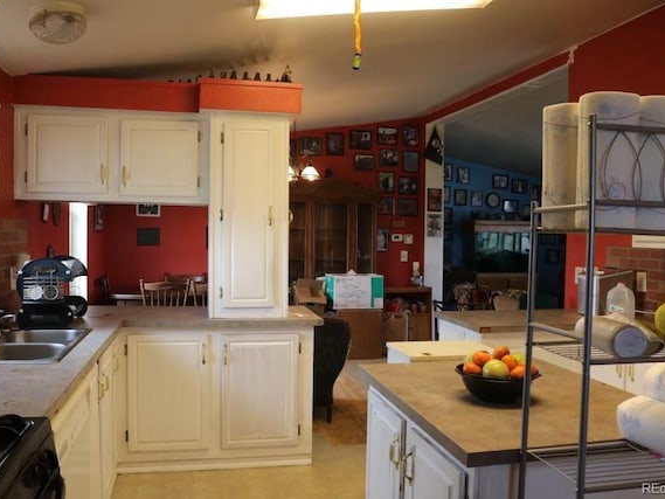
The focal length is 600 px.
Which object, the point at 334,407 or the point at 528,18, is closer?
the point at 528,18

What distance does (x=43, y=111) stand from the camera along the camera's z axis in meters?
3.47

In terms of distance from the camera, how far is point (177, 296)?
251 inches

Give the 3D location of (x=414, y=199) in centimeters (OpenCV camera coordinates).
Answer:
(102, -63, 750)

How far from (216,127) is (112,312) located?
1.29 m

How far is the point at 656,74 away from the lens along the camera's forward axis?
140 inches

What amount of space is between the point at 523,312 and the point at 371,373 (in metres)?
2.25

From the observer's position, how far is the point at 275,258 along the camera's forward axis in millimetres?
3537

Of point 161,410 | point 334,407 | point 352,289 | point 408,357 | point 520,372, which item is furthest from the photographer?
point 352,289

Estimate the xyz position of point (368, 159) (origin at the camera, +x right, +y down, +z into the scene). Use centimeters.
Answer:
(45, -111, 742)

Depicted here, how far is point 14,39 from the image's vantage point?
112 inches

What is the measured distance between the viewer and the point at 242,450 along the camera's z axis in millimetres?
3548

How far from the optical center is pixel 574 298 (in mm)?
4195

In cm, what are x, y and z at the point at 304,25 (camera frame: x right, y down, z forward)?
(-15, -117, 315)

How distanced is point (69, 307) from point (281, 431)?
139 centimetres

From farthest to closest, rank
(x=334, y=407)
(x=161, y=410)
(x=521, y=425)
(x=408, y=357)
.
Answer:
(x=334, y=407)
(x=161, y=410)
(x=408, y=357)
(x=521, y=425)

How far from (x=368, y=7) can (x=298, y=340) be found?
186 centimetres

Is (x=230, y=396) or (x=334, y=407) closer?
(x=230, y=396)

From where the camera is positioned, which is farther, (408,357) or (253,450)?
(253,450)

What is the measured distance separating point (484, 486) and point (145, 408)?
7.99 ft

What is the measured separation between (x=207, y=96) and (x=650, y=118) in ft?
8.74

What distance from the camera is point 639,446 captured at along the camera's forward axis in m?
1.29

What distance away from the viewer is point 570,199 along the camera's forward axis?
129 cm
